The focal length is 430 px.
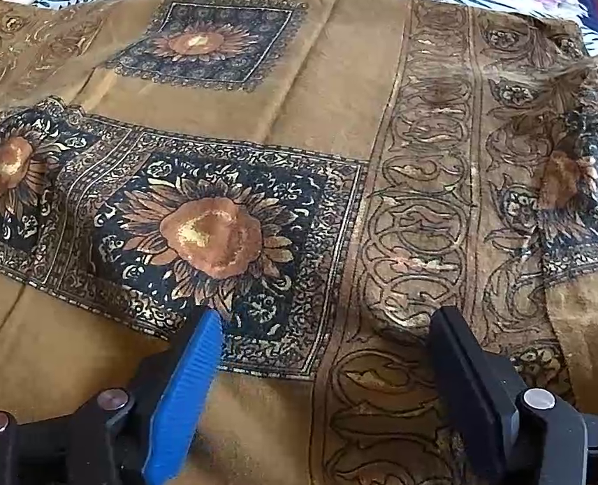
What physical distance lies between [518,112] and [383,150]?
0.075 m

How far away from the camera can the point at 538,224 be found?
0.150 meters

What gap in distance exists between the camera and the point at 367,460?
110 millimetres

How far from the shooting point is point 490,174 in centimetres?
16.9

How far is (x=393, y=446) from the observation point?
11.1 centimetres

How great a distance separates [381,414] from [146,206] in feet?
0.371

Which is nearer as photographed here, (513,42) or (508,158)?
(508,158)

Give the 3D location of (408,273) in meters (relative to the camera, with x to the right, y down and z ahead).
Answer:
(0.037, 0.011, 0.144)

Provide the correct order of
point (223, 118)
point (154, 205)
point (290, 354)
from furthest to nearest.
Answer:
point (223, 118) → point (154, 205) → point (290, 354)

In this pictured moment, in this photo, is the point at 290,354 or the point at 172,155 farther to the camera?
the point at 172,155

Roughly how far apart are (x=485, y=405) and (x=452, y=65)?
199mm

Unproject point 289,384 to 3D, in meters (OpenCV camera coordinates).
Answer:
(-0.003, 0.042, 0.126)

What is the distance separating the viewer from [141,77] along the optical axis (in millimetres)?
232

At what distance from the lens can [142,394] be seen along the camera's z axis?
0.085 meters

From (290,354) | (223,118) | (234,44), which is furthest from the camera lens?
(234,44)

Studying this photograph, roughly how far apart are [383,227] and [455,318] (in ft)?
0.182

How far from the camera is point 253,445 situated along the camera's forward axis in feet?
0.377

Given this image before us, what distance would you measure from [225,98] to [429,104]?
0.336 ft

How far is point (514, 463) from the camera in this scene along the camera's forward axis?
0.217 ft

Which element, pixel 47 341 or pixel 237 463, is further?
pixel 47 341

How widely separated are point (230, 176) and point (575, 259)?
138mm

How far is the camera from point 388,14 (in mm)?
256

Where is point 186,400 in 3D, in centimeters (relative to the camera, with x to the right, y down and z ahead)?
(-2.6, 3.6, 9.3)
